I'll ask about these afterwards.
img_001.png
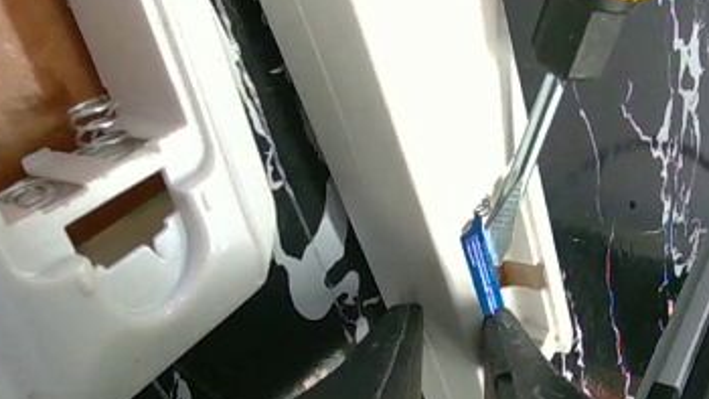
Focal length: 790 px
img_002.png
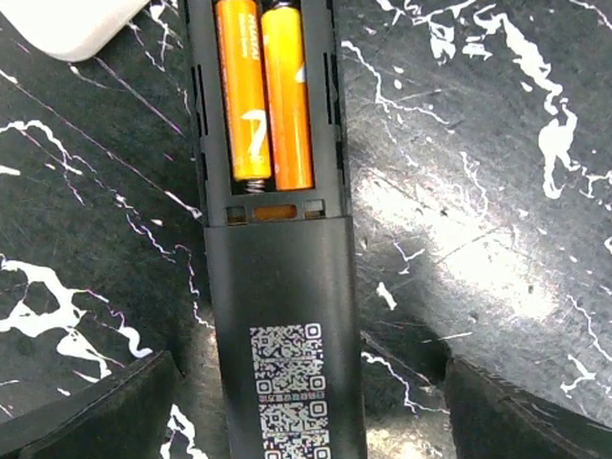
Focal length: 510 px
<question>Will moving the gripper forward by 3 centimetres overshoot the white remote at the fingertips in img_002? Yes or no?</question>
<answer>no</answer>
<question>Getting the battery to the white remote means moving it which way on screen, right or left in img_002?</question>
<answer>left</answer>
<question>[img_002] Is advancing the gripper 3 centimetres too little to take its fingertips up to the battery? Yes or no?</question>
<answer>yes</answer>
